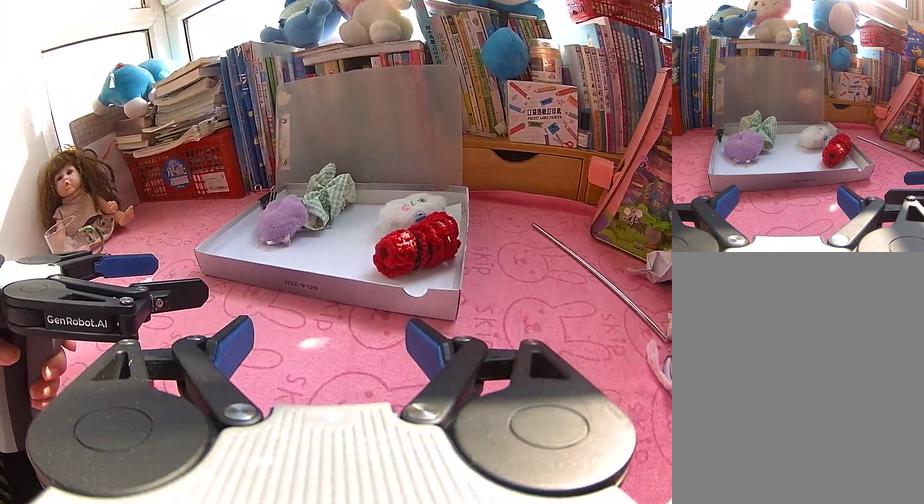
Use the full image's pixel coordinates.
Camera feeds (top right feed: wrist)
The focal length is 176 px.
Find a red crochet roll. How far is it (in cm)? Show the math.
Pixel: (836, 151)
Endpoints: (827, 143), (845, 158)
Apparent size = sqrt((845 - 827)^2 + (158 - 143)^2) = 23 px
True size ≈ 4.6 cm
Depth = focal length * true size / apparent size = 176 * 4.6 / 23 = 35.2 cm
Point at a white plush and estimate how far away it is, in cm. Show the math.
Pixel: (813, 138)
Endpoints: (798, 138), (830, 135)
Apparent size = sqrt((830 - 798)^2 + (138 - 135)^2) = 32 px
True size ≈ 7.7 cm
Depth = focal length * true size / apparent size = 176 * 7.7 / 32 = 42.4 cm
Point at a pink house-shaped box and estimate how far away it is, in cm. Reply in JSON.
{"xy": [905, 109], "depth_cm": 46.3}
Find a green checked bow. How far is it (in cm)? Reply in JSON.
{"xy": [763, 128], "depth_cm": 40.0}
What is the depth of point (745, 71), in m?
0.431
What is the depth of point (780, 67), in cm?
45.2
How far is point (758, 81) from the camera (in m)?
0.446
